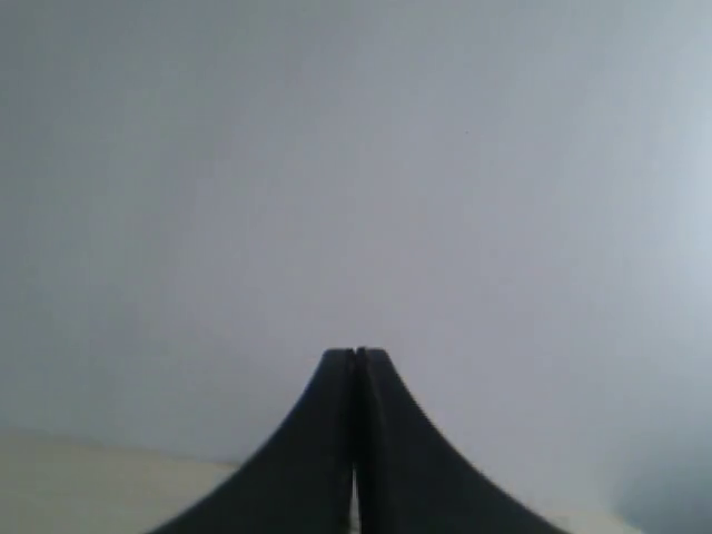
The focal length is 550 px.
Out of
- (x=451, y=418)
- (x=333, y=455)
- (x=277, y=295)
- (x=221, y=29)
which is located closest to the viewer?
(x=333, y=455)

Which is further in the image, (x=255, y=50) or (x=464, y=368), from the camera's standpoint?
(x=464, y=368)

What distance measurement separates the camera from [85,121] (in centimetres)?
51.5

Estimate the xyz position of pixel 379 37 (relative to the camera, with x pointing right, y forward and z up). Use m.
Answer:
(0.027, 0.571, 0.213)

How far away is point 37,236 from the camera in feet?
1.75

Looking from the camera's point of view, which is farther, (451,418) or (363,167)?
(451,418)

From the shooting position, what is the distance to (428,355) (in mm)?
708

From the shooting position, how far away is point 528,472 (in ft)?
2.67

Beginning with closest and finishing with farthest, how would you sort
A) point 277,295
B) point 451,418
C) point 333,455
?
point 333,455
point 277,295
point 451,418

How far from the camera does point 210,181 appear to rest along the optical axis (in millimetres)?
565

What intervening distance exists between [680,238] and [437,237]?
37.3cm

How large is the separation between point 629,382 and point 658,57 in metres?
0.46

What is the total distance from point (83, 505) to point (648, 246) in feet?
2.44

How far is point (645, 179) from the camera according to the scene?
2.385 feet

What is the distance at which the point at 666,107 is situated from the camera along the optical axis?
0.70 meters

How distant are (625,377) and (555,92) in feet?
1.47

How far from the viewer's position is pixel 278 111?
563 millimetres

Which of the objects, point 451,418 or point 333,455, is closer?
point 333,455

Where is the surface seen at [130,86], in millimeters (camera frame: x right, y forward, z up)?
(-209, 516, 146)

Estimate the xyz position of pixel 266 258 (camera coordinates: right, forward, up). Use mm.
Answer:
(-98, 610, -18)

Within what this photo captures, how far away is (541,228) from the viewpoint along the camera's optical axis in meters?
0.70

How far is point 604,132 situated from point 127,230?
1.868ft

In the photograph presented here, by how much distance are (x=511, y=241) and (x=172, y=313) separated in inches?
16.35
